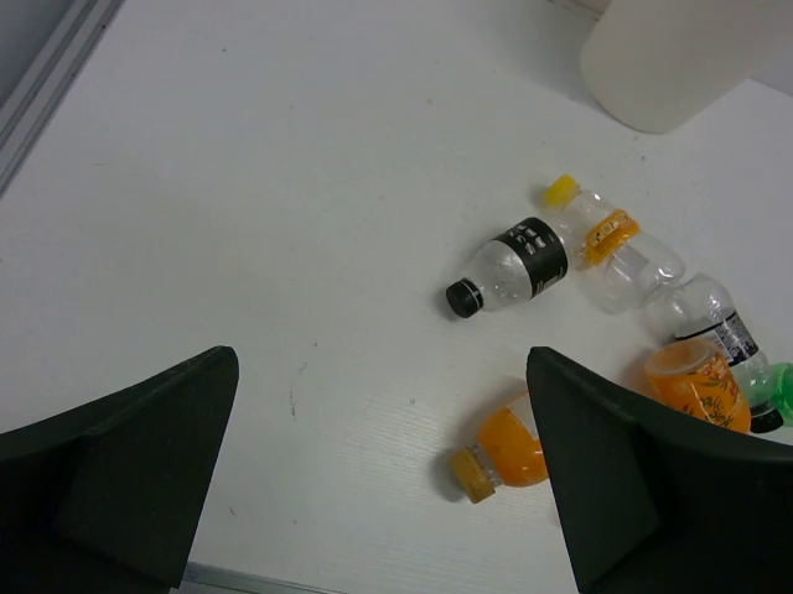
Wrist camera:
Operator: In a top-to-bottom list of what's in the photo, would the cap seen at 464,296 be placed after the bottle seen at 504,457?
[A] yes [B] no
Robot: B
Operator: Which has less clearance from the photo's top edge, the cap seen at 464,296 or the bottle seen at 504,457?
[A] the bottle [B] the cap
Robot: B
